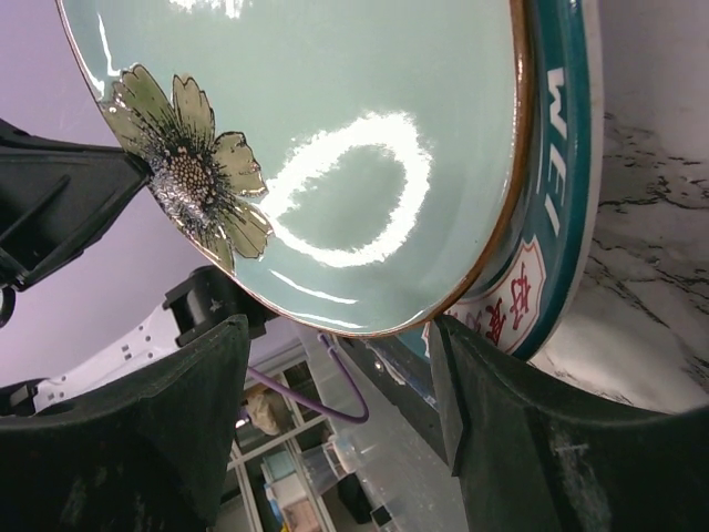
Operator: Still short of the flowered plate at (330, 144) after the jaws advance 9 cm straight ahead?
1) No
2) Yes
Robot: 1) No
